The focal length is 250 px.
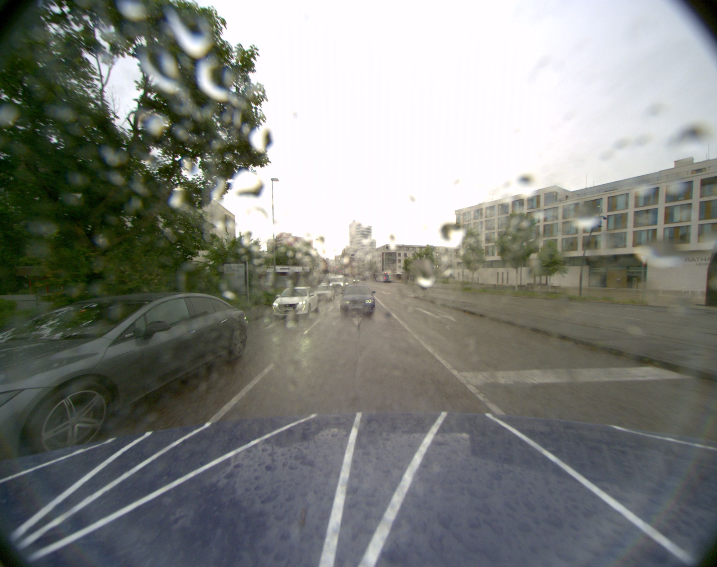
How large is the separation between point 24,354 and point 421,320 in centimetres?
956

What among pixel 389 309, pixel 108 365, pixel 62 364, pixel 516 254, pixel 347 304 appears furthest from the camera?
pixel 516 254

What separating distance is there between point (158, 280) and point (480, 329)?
35.2ft

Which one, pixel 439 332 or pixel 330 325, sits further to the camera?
pixel 330 325

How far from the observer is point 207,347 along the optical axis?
14.6ft

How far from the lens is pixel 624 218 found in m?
43.6

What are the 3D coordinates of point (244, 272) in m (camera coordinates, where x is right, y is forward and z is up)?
(-6.44, 14.11, 0.75)

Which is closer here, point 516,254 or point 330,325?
point 330,325

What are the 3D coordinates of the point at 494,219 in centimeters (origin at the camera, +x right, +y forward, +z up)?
(3339, 6241, 1664)

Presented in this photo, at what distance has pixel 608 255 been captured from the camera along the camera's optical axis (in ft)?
157

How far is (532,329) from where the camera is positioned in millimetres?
7142

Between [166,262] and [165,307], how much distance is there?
274 inches

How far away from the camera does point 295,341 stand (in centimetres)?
738

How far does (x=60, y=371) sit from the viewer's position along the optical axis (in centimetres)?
237

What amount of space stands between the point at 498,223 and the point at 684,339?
63390mm

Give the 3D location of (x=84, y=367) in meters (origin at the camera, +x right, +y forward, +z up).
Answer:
(-2.81, 2.57, -0.83)

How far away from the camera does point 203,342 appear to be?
168 inches

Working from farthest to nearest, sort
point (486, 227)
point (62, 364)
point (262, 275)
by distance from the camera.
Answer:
point (486, 227) > point (262, 275) > point (62, 364)

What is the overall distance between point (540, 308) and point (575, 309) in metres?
1.45

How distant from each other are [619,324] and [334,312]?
11.5m

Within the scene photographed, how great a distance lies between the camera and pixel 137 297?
24.5ft

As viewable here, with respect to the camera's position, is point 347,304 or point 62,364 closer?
point 62,364

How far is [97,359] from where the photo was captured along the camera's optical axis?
2.69m
